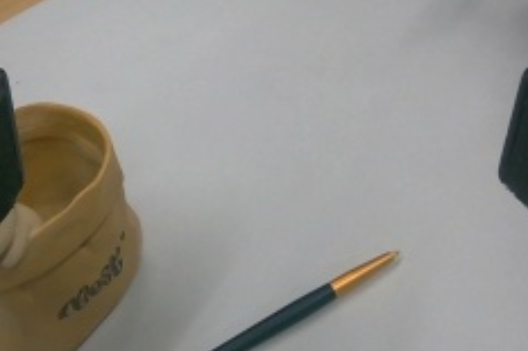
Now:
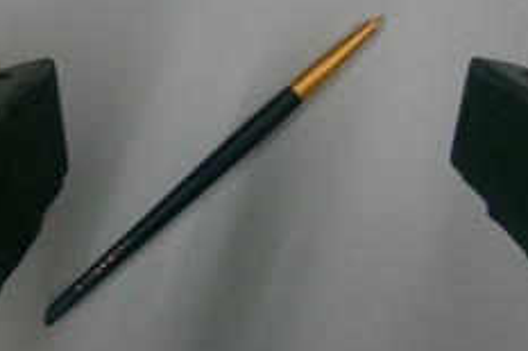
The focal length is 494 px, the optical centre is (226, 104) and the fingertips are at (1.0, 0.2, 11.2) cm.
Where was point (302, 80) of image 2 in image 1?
[338, 280]
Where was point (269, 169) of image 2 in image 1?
[307, 345]
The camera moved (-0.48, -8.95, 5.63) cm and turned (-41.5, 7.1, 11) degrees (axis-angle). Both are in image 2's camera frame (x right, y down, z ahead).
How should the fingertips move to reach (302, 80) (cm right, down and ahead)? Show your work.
Same point in image 1: (338, 280)
Lens distortion: small
Without the rotation = (338, 280) rotated by (41.5, -7.1, -11) degrees = (270, -112)
Parallax in y = -112 − 80 = -192 px
Pixels from centre = -112 − 104 = -216 px
Depth = (focal length × move down − pixels from centre × move ahead) ÷ parallax = (494 × (-8.95) − (-216) × 5.63) ÷ (-192) = (-4421.3 − (-1216.08)) ÷ (-192) = -3205.22 ÷ (-192) = 16.7 cm
Right of the camera = (x − centre x) × depth ÷ focal length = (302 − 226) × 16.7 ÷ 494 = 2.6 cm
Down from the camera = (y − centre y) × depth ÷ focal length = (80 − 104) × 16.7 ÷ 494 = -0.8 cm
From the fingertips = (right, down, depth) − fingertips = (2.6, -0.8, 16.7) − (1.0, 0.2, 11.2) = (1.6, -1.0, 5.5) cm
Between the fingers? no
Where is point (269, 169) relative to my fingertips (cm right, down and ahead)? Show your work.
Same point in image 1: (307, 345)
Lens distortion: small
Without the rotation = (307, 345) rotated by (41.5, -7.1, -11) degrees = (247, -45)
Parallax in y = -45 − 169 = -214 px
Pixels from centre = -45 − 104 = -149 px
Depth = (focal length × move down − pixels from centre × move ahead) ÷ parallax = (494 × (-8.95) − (-149) × 5.63) ÷ (-214) = (-4421.3 − (-838.87)) ÷ (-214) = -3582.43 ÷ (-214) = 16.7 cm
Right of the camera = (x − centre x) × depth ÷ focal length = (269 − 226) × 16.7 ÷ 494 = 1.5 cm
Down from the camera = (y − centre y) × depth ÷ focal length = (169 − 104) × 16.7 ÷ 494 = 2.2 cm
From the fingertips = (right, down, depth) − fingertips = (1.5, 2.2, 16.7) − (1.0, 0.2, 11.2) = (0.5, 2.0, 5.5) cm
Between the fingers? no
